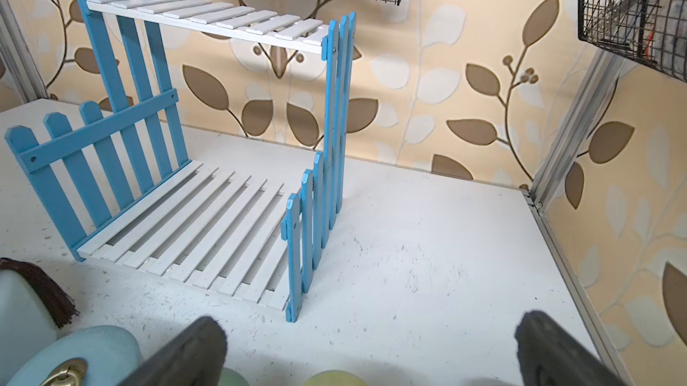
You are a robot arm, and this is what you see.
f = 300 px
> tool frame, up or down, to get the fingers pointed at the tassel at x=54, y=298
down
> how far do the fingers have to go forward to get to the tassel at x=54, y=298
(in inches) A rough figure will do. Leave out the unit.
6
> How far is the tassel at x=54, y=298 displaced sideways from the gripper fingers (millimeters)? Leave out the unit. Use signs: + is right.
-316
